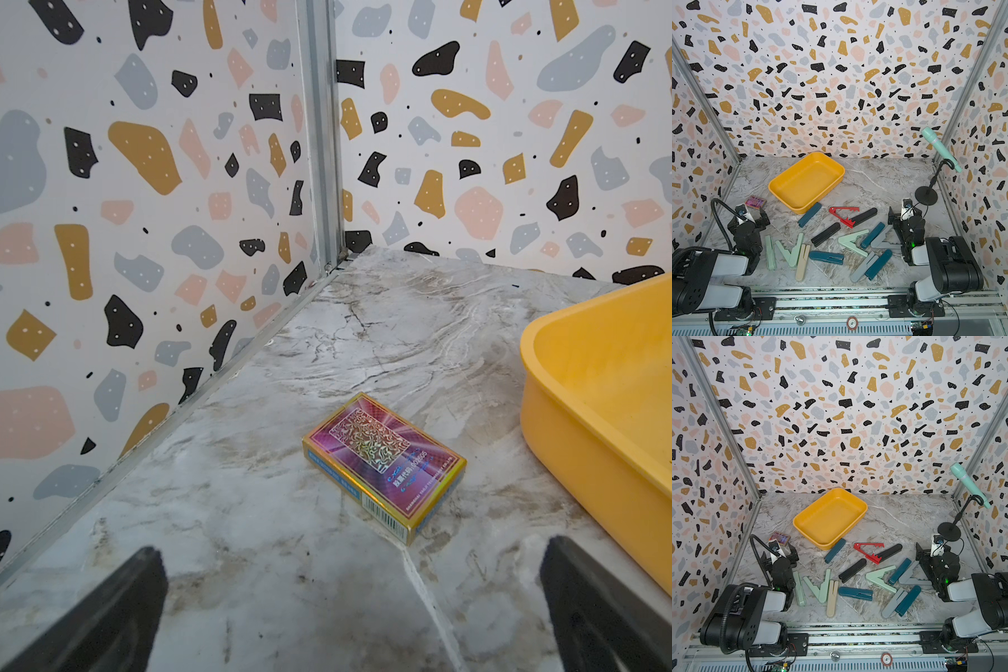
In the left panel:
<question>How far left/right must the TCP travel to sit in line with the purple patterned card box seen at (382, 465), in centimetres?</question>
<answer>Looks like 2.2 centimetres to the right.</answer>
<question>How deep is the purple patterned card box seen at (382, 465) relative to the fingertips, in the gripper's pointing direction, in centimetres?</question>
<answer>Roughly 11.4 centimetres.</answer>
